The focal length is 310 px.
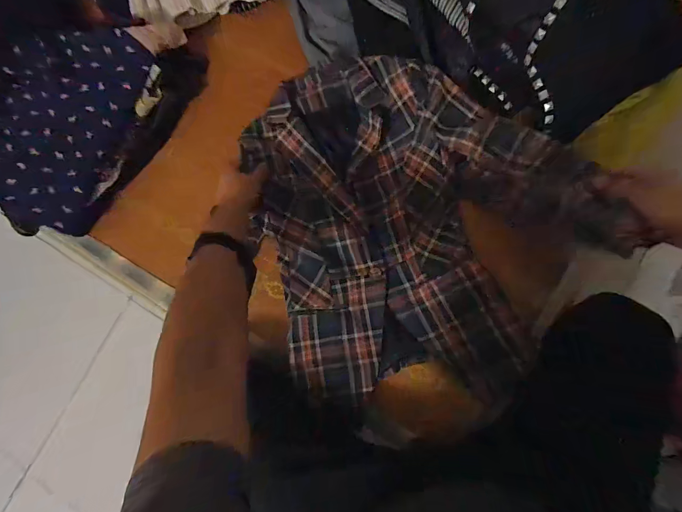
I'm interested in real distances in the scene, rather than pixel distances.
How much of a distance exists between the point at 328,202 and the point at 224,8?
1.529 feet

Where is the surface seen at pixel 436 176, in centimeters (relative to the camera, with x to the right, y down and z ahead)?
(16.8, -14.0, 55.4)

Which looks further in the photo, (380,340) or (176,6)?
(176,6)

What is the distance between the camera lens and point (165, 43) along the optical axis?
0.576 meters

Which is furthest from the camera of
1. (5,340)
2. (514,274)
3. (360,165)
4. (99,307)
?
(99,307)

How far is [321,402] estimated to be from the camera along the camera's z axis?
54.1 centimetres

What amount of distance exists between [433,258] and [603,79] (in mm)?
400

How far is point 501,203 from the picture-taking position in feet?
1.725

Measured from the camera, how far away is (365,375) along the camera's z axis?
1.834ft

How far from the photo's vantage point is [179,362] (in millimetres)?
311

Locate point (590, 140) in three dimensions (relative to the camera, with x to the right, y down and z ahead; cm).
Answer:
(44.3, -20.5, 55.8)

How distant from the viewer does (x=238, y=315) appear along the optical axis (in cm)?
38.9

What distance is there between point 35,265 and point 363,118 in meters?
1.082

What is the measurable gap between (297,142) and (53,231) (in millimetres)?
518

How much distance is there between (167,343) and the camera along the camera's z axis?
310mm

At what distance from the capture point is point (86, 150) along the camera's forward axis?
58.2 centimetres

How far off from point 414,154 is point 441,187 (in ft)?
0.256

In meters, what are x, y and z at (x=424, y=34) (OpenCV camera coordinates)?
(0.153, -0.406, 0.575)

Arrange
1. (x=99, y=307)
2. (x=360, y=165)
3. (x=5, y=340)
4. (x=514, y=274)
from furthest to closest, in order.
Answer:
(x=99, y=307) → (x=5, y=340) → (x=360, y=165) → (x=514, y=274)

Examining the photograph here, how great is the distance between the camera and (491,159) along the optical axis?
1.681 ft

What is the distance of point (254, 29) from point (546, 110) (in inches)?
23.27

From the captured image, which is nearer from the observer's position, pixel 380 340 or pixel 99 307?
pixel 380 340

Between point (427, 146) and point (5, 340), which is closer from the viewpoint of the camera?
point (427, 146)
